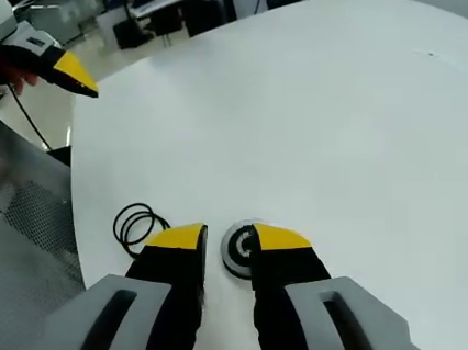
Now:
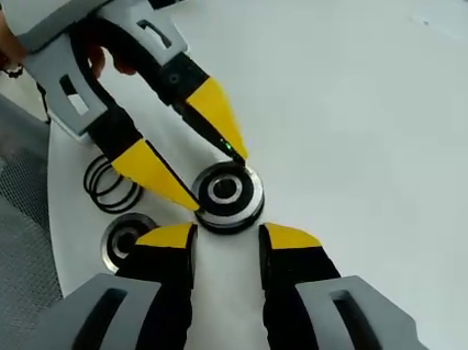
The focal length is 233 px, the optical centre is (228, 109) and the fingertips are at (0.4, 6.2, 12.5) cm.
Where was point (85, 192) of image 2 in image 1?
[116, 240]
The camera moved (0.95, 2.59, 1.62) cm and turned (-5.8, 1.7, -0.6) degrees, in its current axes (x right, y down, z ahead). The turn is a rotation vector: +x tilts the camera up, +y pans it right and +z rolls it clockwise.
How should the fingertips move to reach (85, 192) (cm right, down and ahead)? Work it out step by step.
Match in image 1: (116, 240)
Lens distortion: too large to triangulate
Depth ≈ 15.7 cm
Right of the camera ≈ -11.8 cm
Down from the camera ≈ 6.9 cm
Offset = (right, down, depth) - fingertips = (-11.8, 6.9, 15.7) - (0.4, 6.2, 12.5) = (-12.2, 0.7, 3.2) cm
Between the fingers? no
